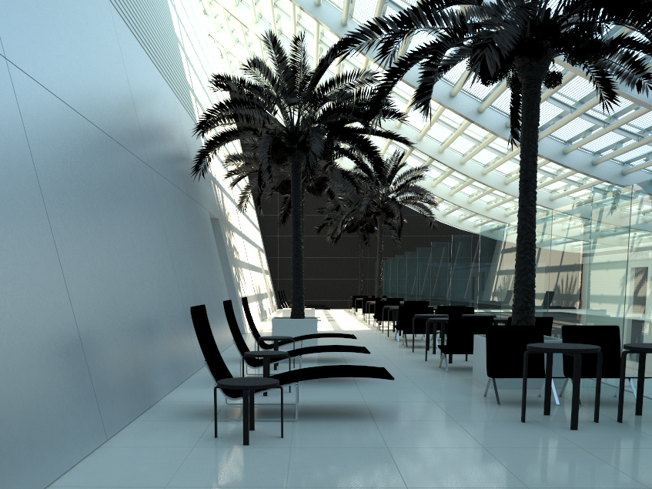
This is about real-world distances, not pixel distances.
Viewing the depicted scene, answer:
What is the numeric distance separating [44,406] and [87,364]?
1.10m

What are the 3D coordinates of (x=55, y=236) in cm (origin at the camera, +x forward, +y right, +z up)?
(578, -232, 7)

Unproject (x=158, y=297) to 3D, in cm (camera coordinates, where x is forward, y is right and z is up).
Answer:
(907, -228, -71)

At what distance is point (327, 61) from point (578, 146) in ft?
29.6

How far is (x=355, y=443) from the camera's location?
564 centimetres

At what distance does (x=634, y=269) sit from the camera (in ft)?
28.9

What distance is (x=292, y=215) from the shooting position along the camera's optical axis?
15266 mm

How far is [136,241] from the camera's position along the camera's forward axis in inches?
342

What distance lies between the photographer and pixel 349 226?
3644cm

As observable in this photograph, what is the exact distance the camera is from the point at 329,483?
4.44m

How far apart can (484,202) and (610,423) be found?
27790 millimetres

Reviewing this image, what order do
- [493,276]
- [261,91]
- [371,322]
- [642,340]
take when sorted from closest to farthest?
[642,340], [493,276], [261,91], [371,322]

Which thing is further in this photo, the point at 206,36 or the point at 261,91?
the point at 206,36

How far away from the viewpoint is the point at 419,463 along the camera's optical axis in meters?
4.97

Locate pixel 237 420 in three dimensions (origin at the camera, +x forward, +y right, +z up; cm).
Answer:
(654, -89, -174)

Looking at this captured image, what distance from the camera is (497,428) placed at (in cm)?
629

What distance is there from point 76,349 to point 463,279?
521 inches

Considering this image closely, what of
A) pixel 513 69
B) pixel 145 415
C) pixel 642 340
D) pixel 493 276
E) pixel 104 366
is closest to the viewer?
pixel 104 366

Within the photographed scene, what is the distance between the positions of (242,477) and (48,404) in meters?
1.50

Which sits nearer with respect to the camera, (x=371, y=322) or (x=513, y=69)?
(x=513, y=69)

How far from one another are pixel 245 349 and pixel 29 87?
15.8ft

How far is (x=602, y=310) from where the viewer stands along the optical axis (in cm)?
896

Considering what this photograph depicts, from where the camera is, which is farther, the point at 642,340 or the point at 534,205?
the point at 534,205
